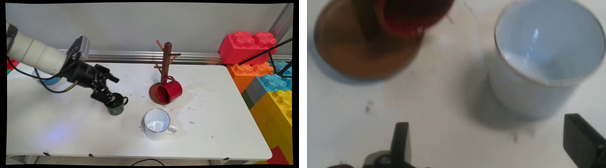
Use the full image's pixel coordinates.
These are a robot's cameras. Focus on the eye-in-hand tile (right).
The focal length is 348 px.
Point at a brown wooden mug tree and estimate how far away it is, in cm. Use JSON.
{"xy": [355, 44], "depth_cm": 45.4}
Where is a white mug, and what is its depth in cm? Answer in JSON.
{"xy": [545, 56], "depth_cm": 40.9}
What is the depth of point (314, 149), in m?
0.403
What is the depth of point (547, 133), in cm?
39.7
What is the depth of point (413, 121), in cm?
41.2
